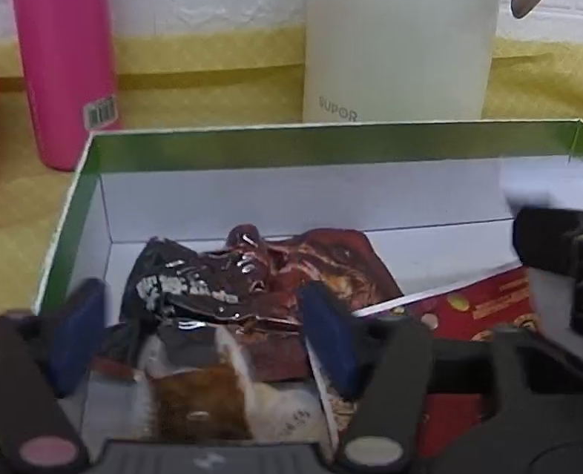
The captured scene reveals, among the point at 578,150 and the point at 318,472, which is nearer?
the point at 318,472

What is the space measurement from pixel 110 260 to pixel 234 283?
0.255 feet

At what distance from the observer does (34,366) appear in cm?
7.9

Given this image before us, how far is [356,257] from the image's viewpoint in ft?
0.957

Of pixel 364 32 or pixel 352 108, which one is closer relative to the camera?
pixel 364 32

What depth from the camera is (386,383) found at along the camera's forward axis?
3.23 inches

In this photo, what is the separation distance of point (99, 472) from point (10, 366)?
0.030m

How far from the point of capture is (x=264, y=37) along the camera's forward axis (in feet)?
1.347

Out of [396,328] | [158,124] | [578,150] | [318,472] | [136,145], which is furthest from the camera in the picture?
[158,124]

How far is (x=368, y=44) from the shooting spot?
0.320 metres

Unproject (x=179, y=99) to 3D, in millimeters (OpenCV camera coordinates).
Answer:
(-86, -105, 412)

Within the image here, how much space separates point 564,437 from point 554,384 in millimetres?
24

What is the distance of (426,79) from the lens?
1.062 ft

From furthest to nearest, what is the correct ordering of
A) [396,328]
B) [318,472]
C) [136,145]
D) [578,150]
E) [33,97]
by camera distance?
[33,97] → [578,150] → [136,145] → [396,328] → [318,472]

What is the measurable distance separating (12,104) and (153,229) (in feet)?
0.696

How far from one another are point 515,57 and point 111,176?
1.166ft

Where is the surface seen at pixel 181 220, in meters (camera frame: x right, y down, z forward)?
(-0.058, -0.008, 0.289)

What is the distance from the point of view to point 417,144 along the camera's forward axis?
0.935 ft

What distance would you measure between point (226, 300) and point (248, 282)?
0.018m

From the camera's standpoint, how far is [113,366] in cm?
20.4

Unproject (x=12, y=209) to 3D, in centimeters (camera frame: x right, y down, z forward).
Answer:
(-17.0, -1.3, 31.0)

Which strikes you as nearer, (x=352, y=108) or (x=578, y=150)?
(x=578, y=150)

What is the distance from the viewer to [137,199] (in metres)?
0.278
